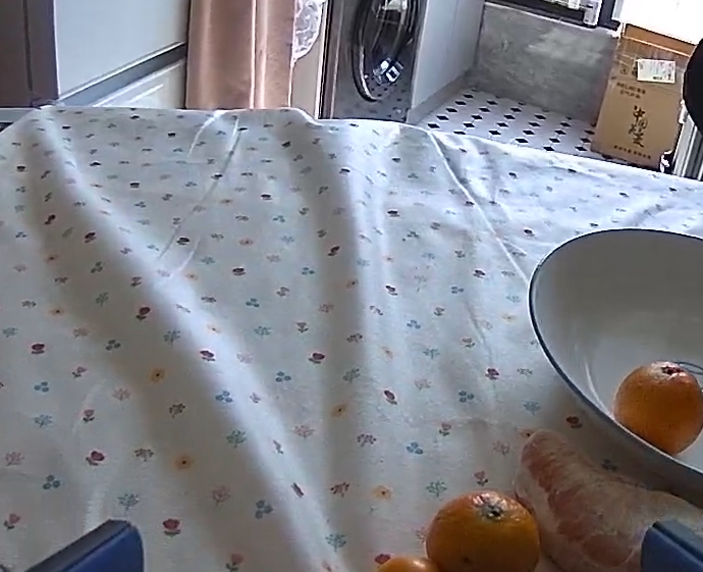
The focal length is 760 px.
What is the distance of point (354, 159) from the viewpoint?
1.726 ft

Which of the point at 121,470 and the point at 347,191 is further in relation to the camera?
the point at 347,191

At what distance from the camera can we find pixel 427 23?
7.489 ft

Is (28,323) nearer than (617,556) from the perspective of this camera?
No

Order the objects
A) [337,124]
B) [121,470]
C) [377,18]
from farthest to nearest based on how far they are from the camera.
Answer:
[377,18], [337,124], [121,470]

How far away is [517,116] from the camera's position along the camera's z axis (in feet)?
8.998

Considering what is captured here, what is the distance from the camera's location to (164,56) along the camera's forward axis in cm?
121.5

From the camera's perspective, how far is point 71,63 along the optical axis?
101.1 centimetres

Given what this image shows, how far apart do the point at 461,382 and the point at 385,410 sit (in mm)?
45

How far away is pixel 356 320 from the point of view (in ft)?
1.231

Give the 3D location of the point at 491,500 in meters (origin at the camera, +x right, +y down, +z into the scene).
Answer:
(0.049, 0.074, 0.254)

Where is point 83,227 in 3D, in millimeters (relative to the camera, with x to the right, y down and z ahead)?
(-154, -35, 416)

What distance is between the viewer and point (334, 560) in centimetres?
26.3

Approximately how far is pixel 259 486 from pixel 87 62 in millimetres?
936

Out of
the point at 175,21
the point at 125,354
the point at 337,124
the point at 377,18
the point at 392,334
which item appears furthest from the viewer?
the point at 377,18

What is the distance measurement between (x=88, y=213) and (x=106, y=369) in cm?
13.1

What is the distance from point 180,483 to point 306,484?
50 millimetres

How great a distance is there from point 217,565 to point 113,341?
0.136 m

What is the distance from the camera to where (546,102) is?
2899 millimetres

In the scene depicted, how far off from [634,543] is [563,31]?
9.184 feet

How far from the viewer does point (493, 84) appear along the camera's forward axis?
293.5 cm

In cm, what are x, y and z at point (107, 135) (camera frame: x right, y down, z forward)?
(-18.7, -11.7, 55.3)

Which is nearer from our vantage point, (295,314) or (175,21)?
(295,314)
